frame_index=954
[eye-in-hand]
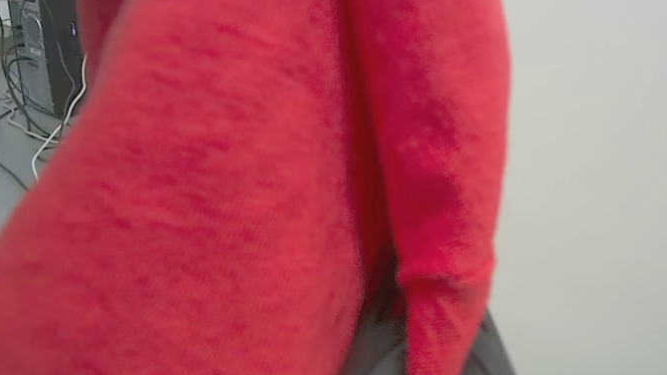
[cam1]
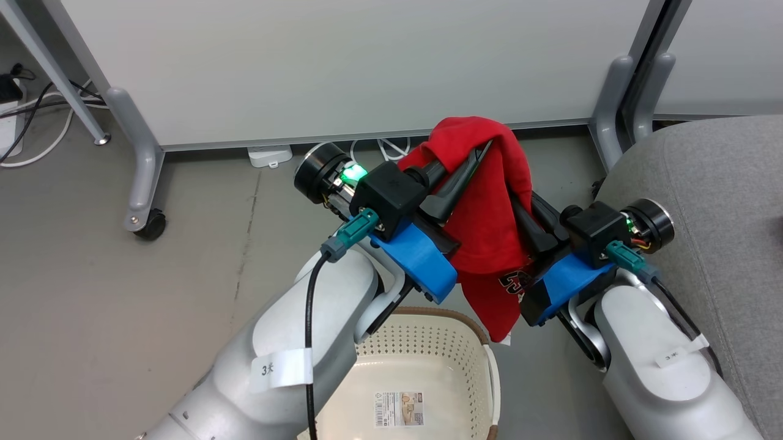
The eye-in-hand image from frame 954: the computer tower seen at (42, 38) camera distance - 152.6cm
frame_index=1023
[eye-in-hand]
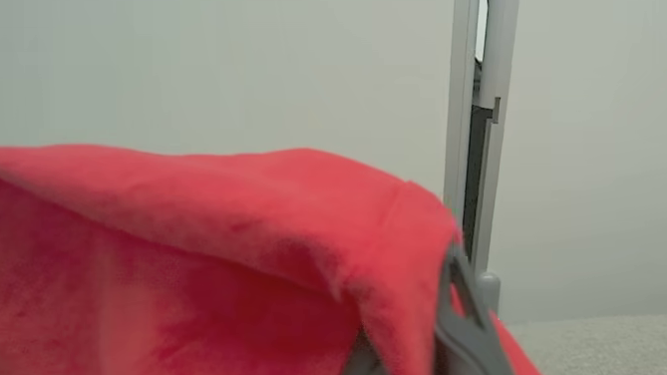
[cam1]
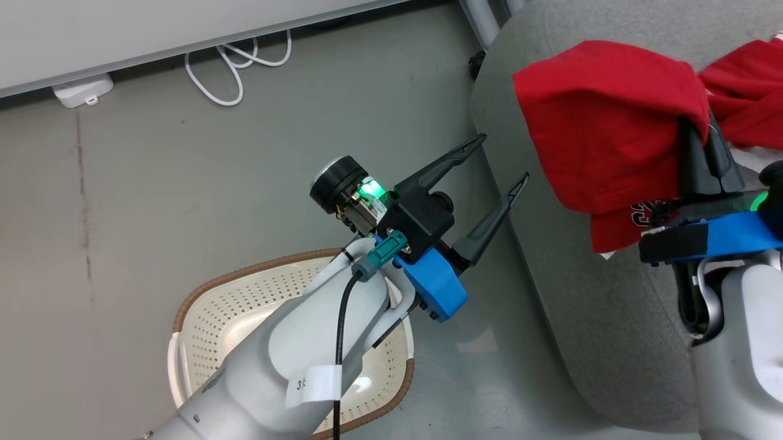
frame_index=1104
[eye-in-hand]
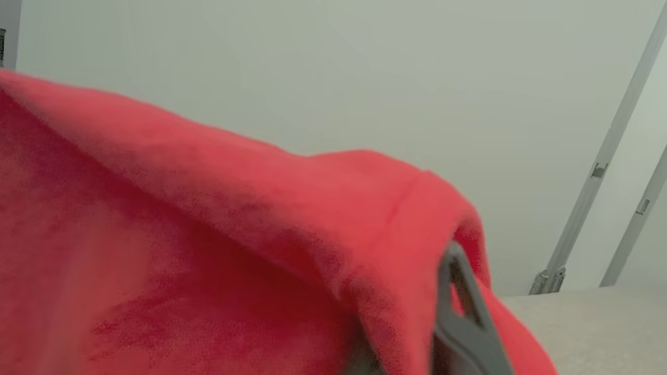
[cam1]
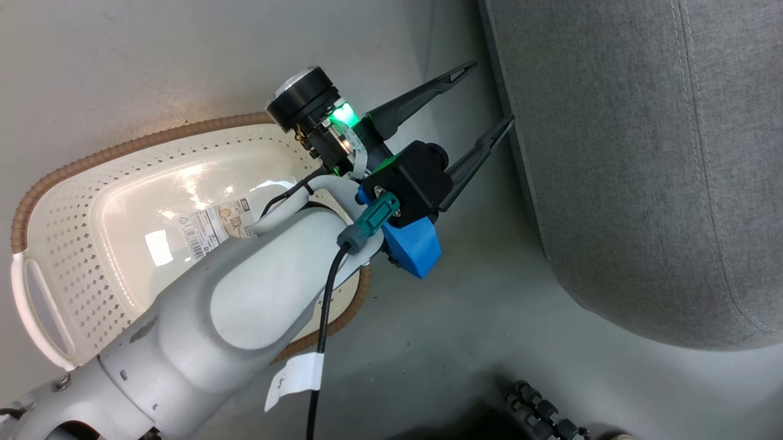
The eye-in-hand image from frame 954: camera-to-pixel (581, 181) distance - 54.5cm
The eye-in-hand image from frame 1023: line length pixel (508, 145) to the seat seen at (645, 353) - 34.7cm
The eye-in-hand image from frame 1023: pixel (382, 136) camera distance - 62.7cm
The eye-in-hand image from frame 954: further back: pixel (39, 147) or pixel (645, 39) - pixel (39, 147)
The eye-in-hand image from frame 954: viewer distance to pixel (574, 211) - 55.8cm
